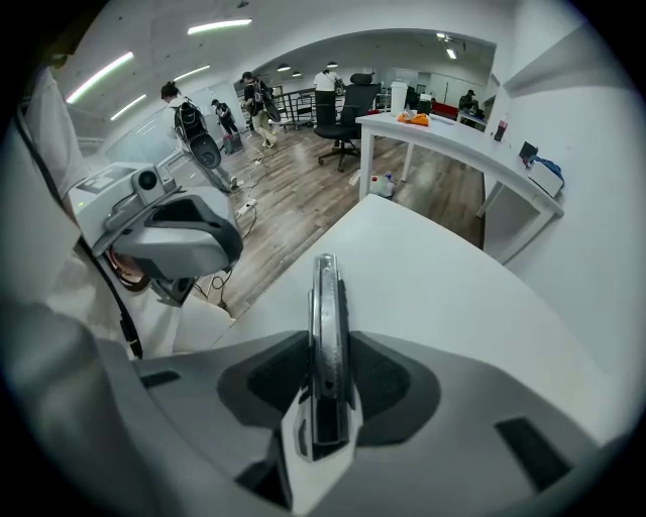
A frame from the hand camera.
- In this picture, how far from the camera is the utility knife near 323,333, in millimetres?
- around 106 millimetres
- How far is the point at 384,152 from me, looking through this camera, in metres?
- around 2.042 metres
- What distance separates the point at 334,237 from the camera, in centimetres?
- around 18.6 centimetres
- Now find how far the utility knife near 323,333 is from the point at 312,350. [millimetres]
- around 15 millimetres
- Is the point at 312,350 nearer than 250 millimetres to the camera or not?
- yes
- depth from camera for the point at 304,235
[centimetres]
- around 126.0 centimetres
